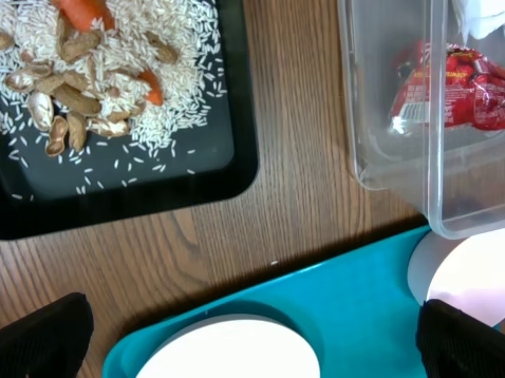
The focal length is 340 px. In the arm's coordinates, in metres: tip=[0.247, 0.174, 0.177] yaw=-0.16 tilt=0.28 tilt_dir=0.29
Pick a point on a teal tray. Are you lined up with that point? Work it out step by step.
Teal tray: at (344, 302)
Where the gripper would land: (194, 158)
Offset right in the image ≈ 0.144 m
Offset up in the image ≈ -0.156 m
Image right, in the arm's axes = (cos(yaw), sin(yaw)) = (cos(-0.16), sin(-0.16)) = (0.987, -0.159)
Image up, in the arm's axes = (-sin(yaw), cos(yaw)) = (0.159, 0.987)
Move = offset right · image right + offset up · image up = 0.144 · (0.987, -0.159) + (-0.156) · (0.159, 0.987) = (0.117, -0.177) m
Target = tip + move = (0.247, 0.174) + (0.117, -0.177) = (0.364, -0.003) m
Length of the move = √(0.117² + (-0.177)²) = 0.212 m
Lined up (within 0.02 m)? 0.212 ≥ 0.02, so no
